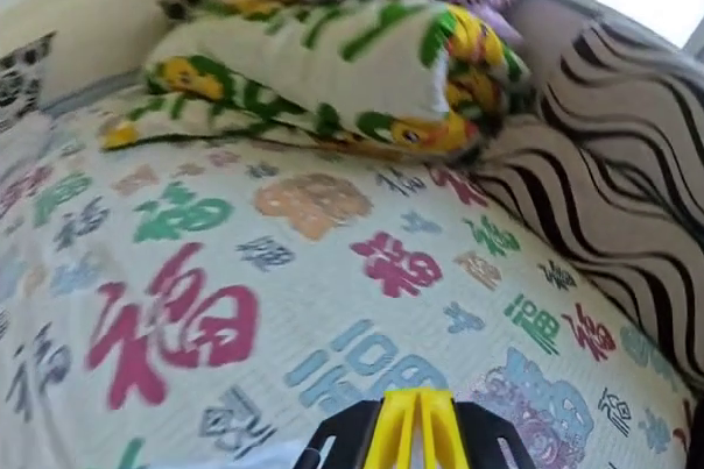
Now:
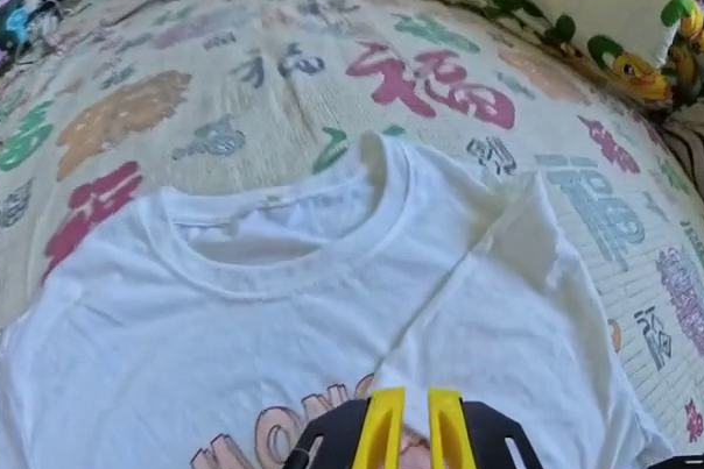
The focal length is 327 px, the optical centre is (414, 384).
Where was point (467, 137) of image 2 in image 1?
[201, 411]
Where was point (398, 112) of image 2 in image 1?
[132, 413]
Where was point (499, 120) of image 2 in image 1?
[237, 349]
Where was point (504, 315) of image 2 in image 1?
out of view
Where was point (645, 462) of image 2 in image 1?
out of view
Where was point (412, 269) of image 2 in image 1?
out of view
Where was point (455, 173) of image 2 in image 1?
out of view
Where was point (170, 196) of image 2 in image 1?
out of view
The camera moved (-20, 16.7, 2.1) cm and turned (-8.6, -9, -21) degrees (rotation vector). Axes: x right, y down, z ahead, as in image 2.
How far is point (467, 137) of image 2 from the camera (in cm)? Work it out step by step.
In image 1: (201, 411)
Lens distortion: too large to triangulate
Depth ~ 27.5 cm
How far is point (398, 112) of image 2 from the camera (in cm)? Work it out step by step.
In image 1: (132, 413)
Lens distortion: too large to triangulate
Depth ~ 25.9 cm
